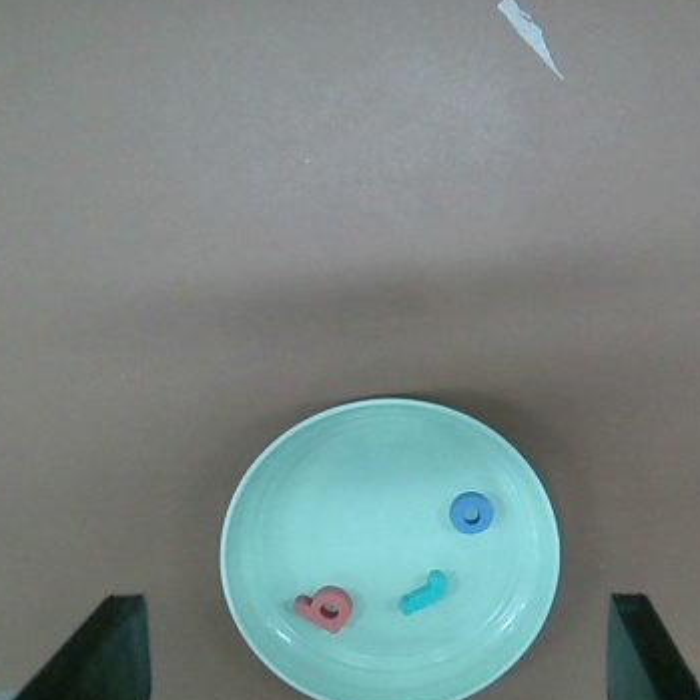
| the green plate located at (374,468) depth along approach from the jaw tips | 29.9 centimeters |
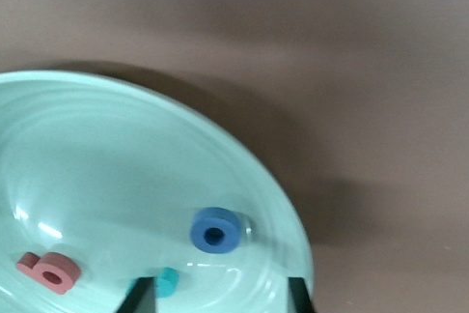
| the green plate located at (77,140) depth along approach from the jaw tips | 1.3 centimeters |
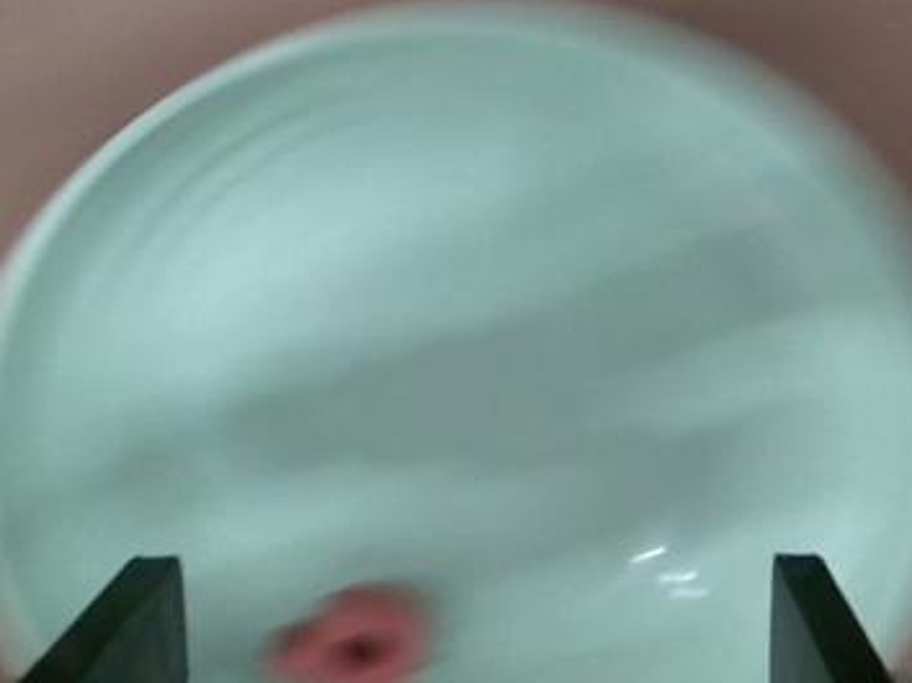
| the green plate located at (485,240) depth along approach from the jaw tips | 4.5 centimeters |
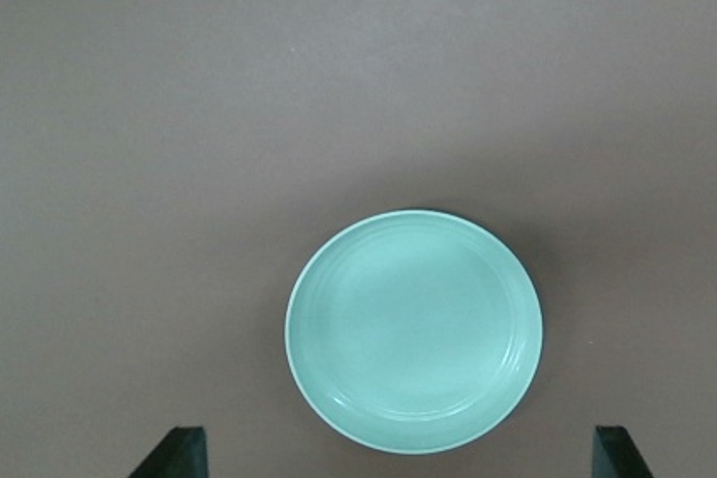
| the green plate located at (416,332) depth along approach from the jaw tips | 35.5 centimeters |
